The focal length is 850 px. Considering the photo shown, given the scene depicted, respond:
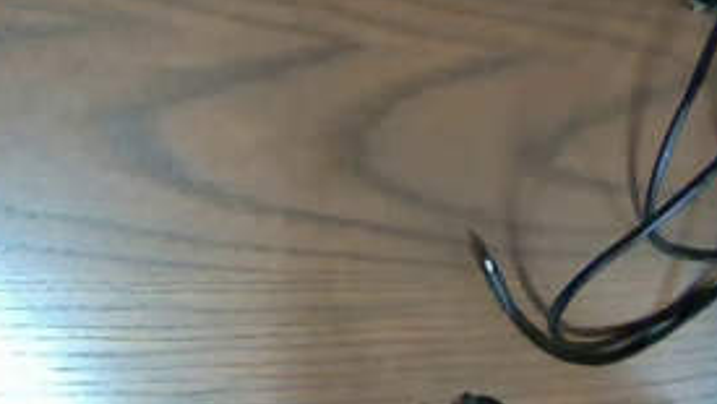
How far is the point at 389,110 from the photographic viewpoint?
36.8 centimetres

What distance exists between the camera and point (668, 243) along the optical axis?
46.0cm

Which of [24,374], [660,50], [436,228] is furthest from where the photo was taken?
[660,50]

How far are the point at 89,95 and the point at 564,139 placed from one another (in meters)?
0.222

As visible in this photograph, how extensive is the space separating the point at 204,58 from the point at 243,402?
148mm

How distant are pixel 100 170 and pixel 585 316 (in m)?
0.252

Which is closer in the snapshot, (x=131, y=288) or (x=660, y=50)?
(x=131, y=288)

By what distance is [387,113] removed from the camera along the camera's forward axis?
1.207 ft

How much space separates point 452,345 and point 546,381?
0.197ft

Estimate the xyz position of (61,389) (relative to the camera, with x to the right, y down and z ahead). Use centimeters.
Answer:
(-11.8, 7.5, 32.5)

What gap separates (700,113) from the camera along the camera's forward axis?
0.451 m

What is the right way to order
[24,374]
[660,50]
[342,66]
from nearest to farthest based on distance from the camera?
[24,374] < [342,66] < [660,50]

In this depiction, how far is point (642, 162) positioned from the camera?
0.441m

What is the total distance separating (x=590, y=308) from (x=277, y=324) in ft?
0.540

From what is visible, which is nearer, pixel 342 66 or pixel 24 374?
pixel 24 374

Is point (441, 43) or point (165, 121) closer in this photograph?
point (165, 121)

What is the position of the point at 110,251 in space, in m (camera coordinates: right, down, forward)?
(-0.097, 0.020, 0.323)

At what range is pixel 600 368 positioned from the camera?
1.502 feet

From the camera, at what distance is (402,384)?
40.3 centimetres

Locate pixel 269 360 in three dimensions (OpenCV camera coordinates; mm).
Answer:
(-39, 68, 368)

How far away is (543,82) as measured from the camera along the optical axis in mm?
403

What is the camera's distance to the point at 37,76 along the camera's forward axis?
294 mm

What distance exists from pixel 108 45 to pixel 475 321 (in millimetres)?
214
